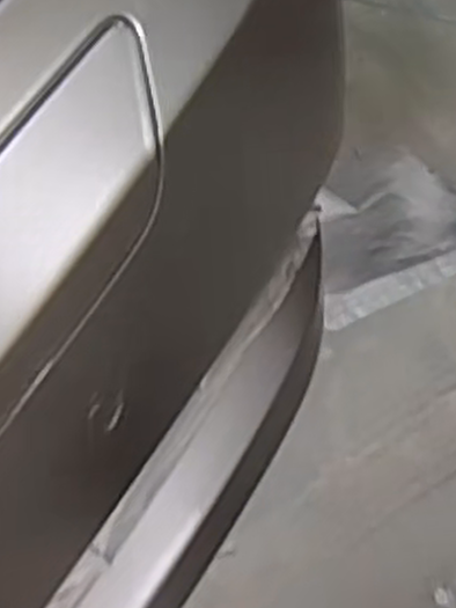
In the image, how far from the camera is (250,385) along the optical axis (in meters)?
0.56

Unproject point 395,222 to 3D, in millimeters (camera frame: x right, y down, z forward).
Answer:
(164, -79, 897)

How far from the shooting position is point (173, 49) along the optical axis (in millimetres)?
330

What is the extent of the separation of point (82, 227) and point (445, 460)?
535 mm

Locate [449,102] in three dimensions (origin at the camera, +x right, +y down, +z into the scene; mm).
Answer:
(241, -219, 975)

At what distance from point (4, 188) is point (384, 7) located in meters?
0.84

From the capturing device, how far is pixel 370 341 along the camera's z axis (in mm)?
836

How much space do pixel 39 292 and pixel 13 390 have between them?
0.03 m

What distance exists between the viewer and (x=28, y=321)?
0.32 meters

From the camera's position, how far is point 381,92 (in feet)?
3.23

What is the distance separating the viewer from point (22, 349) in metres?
0.32

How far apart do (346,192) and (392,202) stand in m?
0.05

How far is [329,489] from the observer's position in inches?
30.62

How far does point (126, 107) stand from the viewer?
0.33 metres

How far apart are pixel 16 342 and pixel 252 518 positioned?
0.49m

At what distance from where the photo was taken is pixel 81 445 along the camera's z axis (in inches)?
15.48

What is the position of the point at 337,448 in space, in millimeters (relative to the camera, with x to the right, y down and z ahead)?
(92, 118, 792)

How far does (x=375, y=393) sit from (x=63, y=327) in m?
0.52
